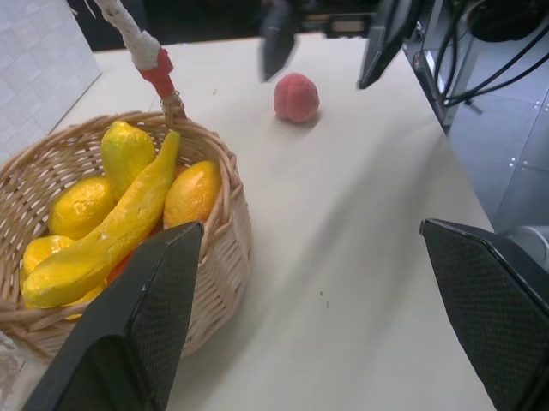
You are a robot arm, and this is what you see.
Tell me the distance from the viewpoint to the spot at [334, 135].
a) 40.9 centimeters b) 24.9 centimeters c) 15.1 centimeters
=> a) 40.9 centimeters
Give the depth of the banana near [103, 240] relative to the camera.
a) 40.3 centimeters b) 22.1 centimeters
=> b) 22.1 centimeters
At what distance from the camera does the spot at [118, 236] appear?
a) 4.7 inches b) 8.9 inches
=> b) 8.9 inches
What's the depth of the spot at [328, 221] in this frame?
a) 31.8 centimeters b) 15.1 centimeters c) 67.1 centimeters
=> a) 31.8 centimeters
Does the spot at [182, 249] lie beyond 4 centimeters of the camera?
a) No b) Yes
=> b) Yes
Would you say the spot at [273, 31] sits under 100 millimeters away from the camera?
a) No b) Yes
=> a) No
